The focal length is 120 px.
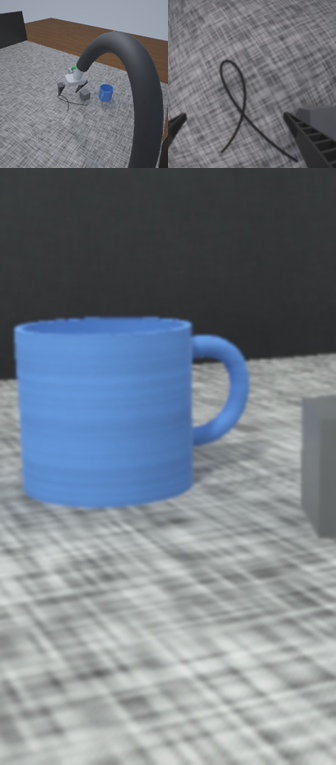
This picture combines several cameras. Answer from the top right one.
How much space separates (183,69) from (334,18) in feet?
1.023

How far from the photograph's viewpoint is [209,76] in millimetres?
189

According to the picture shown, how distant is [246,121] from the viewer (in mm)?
173

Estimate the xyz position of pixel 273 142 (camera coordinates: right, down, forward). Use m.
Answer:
(0.034, 0.086, 0.165)

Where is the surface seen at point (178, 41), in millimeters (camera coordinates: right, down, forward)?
(-148, -91, 208)

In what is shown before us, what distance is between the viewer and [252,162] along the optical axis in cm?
16.3

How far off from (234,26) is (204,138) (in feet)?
0.653

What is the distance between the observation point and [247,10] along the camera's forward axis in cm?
20.1

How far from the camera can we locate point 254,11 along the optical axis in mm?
199

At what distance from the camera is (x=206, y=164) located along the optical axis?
6.61 inches

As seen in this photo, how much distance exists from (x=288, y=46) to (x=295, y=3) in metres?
0.103

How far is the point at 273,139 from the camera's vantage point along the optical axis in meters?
0.166

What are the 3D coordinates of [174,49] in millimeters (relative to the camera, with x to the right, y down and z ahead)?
(-155, -74, 206)

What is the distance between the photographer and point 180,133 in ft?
0.592

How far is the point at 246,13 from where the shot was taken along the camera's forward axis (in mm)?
200
